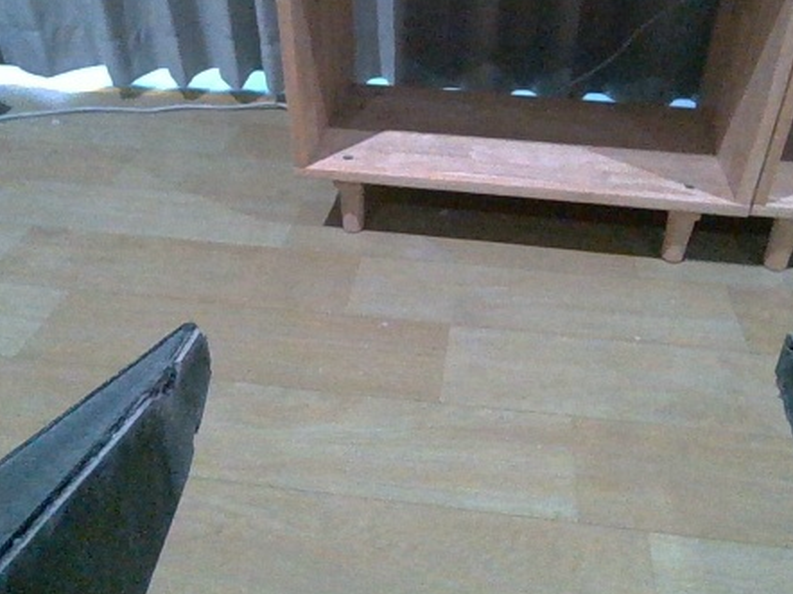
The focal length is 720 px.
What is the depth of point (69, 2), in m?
1.194
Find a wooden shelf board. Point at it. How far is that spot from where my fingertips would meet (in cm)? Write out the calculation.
Where the fingertips would meet: at (490, 356), depth ~ 10.2 cm
Wooden shelf board: at (399, 137), depth ~ 104.6 cm
Forward = object depth - fingertip depth = 104.6 - 10.2 = 94.4 cm
Right of the fingertips ~ -5.1 cm
Down from the fingertips ~ -12.1 cm
Distance = sqrt(forward**2 + right**2 + down**2) = sqrt(94.4**2 + (-5.1)**2 + (-12.1)**2) = 95.3 cm
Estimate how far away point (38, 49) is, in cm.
121.9
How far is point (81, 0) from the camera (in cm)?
119.2
